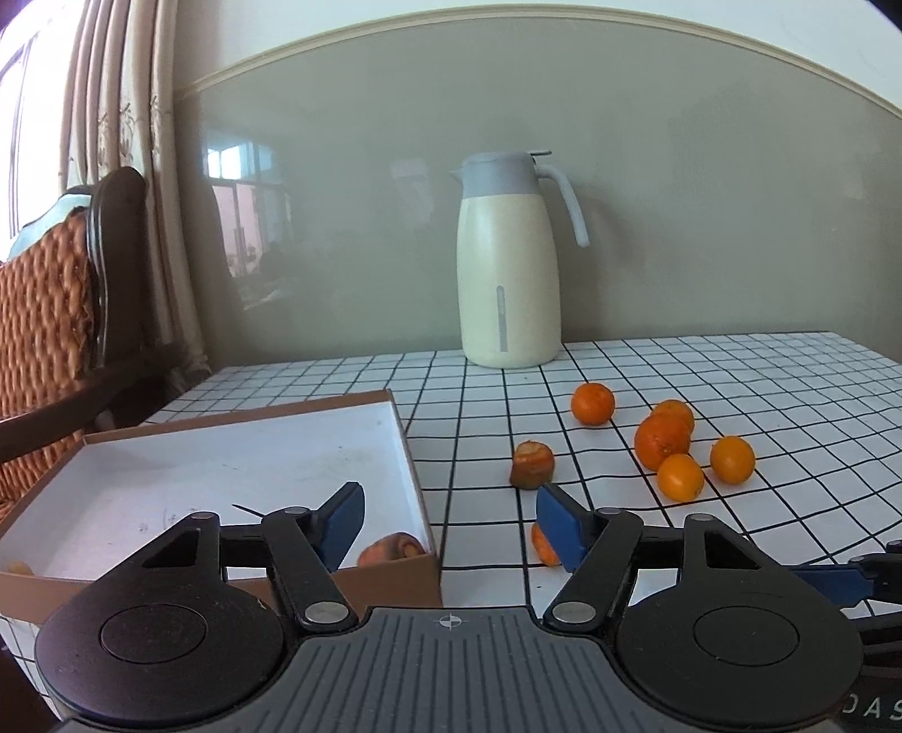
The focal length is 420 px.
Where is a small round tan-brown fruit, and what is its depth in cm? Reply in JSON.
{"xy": [534, 459], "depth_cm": 28.1}
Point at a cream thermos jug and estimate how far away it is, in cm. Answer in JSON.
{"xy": [508, 286], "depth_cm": 48.4}
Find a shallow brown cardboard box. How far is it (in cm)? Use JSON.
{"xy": [402, 583], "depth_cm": 16.9}
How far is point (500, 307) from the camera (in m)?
0.490
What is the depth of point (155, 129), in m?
0.502
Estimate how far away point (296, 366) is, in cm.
63.0
